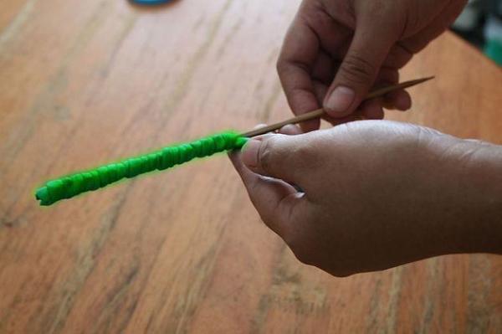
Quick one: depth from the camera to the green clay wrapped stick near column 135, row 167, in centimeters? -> The distance from the camera to the green clay wrapped stick near column 135, row 167 is 42 centimeters.
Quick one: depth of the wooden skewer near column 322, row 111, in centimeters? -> The distance from the camera to the wooden skewer near column 322, row 111 is 50 centimeters.
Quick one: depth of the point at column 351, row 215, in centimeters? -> The distance from the camera to the point at column 351, row 215 is 39 centimeters.
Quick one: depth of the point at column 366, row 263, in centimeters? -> The distance from the camera to the point at column 366, row 263 is 41 centimeters.
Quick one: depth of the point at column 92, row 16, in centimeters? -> The distance from the camera to the point at column 92, row 16 is 63 centimeters.
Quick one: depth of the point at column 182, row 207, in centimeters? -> The distance from the camera to the point at column 182, row 207 is 51 centimeters.
